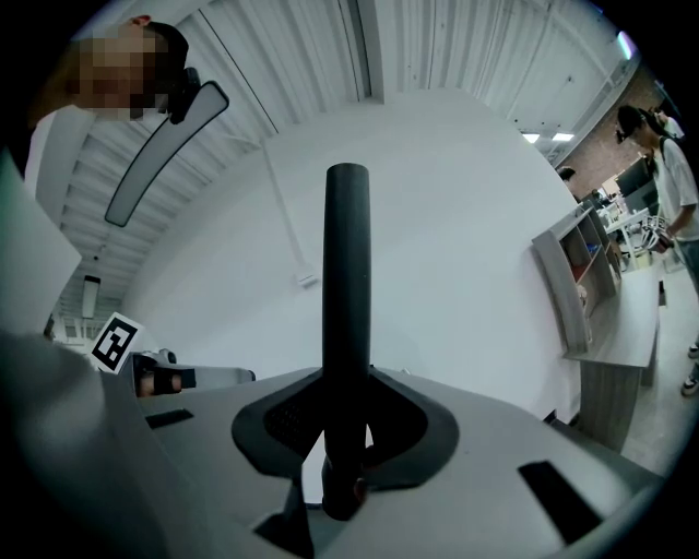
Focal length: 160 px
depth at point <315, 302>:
0.705 meters.
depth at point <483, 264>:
0.615 meters.
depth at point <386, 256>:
0.693 meters.
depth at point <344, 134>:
0.881 meters.
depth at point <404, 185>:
0.742 meters.
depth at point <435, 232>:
0.677 meters.
